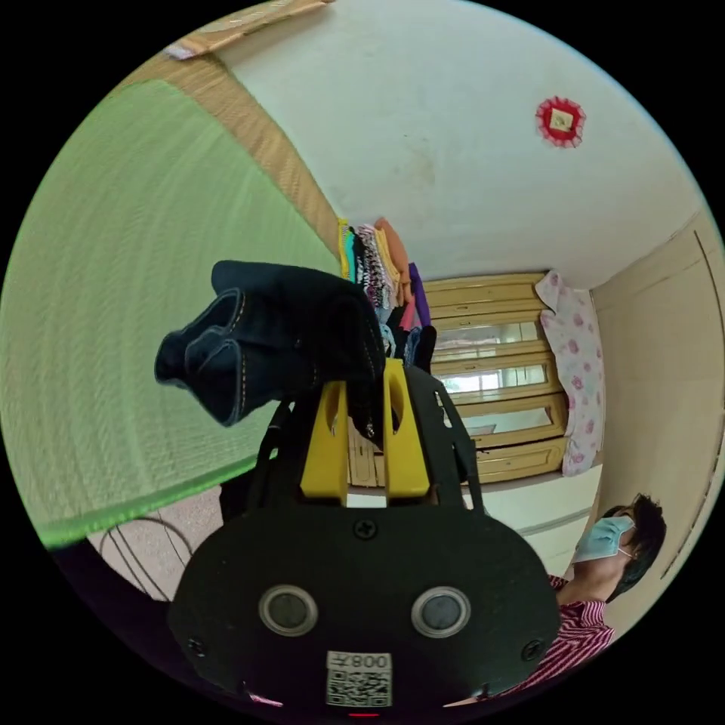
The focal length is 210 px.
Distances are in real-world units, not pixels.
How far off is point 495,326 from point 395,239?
1054 millimetres

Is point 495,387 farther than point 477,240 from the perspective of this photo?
Yes

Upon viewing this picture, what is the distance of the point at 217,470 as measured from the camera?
249mm

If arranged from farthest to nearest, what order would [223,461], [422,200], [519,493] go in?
[519,493], [422,200], [223,461]

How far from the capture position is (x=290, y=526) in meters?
0.046

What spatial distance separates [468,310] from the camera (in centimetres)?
144.9

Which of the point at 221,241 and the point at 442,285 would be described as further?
the point at 442,285

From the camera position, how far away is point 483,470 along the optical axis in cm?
142.1

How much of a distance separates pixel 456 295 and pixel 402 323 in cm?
74.0

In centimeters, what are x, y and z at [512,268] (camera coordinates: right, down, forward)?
(109.4, -76.1, 126.2)

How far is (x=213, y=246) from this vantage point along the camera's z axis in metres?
0.264

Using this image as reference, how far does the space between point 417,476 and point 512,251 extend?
1589mm

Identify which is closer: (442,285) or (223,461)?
(223,461)

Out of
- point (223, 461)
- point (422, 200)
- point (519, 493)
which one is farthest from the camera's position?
point (519, 493)

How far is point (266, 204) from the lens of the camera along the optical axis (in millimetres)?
381

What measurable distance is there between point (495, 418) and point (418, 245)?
4.380 ft

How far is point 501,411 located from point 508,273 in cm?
107.4

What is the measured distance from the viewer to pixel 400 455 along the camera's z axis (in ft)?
0.238

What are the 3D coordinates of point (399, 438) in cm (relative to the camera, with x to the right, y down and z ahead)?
(1.3, 2.6, 7.8)

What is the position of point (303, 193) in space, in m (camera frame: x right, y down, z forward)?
(-0.207, -0.576, 0.534)

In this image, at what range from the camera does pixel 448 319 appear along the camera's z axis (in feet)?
4.931

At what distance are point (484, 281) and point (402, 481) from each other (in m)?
1.747

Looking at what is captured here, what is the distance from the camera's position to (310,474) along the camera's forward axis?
6.6 centimetres
